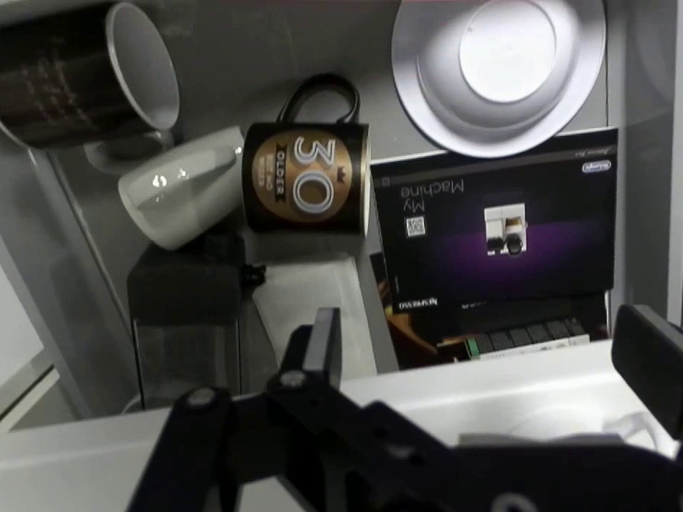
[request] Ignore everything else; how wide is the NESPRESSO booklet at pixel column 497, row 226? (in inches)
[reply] Best guess: 5.3 inches.
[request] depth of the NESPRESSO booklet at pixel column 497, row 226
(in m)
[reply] Close to 0.454 metres.
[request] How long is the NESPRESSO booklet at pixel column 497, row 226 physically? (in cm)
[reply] Around 20.8 centimetres long.
